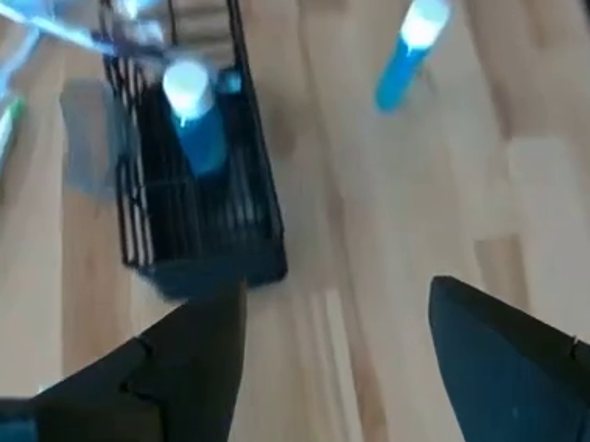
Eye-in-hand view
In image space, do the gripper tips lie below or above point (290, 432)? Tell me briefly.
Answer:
The gripper tips appear above point (290, 432) in the picture.
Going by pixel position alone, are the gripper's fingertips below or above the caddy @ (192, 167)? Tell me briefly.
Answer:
The gripper's fingertips appear below the caddy @ (192, 167) in the 2D image.
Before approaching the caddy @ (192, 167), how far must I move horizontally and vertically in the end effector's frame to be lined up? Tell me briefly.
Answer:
Shift 7.5 centimetres to the left and 2.5 centimetres down.
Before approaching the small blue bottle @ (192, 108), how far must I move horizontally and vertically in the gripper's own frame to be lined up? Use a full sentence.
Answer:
Move the gripper 6.1 centimetres to the left and 2.0 centimetres up.
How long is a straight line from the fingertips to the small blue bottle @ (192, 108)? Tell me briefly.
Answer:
Roughly 17.6 centimetres.
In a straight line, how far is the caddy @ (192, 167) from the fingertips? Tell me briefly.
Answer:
Distance is 23.3 centimetres.
